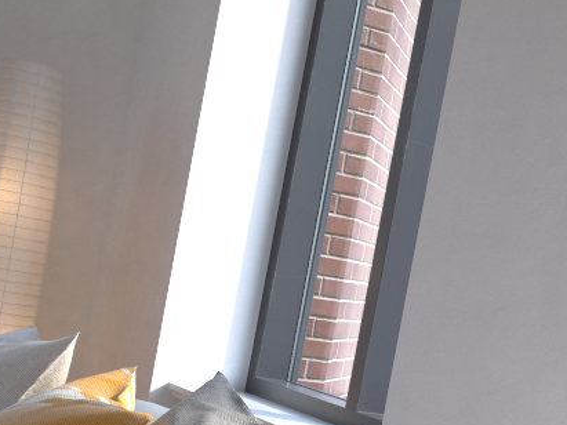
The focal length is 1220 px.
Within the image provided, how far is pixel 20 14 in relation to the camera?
4.68m

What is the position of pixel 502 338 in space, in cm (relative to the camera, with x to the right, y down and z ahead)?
(45, 26, 248)

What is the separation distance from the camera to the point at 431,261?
2.75 metres

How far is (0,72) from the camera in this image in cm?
413

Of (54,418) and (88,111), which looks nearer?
(54,418)

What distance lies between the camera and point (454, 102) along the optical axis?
2.78m

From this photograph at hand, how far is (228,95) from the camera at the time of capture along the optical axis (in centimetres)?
401

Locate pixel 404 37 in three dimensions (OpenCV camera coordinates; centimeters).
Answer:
(38, -54, 388)

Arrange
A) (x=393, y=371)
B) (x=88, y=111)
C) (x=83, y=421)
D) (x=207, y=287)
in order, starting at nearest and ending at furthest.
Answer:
(x=83, y=421) < (x=393, y=371) < (x=207, y=287) < (x=88, y=111)

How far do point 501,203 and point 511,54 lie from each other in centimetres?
33

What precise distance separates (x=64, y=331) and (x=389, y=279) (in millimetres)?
1506

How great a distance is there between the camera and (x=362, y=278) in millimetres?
3825

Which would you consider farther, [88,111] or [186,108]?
[88,111]

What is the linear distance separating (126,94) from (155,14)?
311 millimetres

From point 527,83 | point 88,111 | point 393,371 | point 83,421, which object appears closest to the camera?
point 83,421

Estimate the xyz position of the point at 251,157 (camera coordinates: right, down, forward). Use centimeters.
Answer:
(-10, -18, 406)

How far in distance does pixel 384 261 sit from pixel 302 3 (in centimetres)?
106

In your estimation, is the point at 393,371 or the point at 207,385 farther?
the point at 393,371

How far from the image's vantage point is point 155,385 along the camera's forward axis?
12.9 feet

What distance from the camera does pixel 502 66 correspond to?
2.66m

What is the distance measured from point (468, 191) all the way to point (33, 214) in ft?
6.21

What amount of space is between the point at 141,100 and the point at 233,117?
0.53 metres

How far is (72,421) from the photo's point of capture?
1448 millimetres
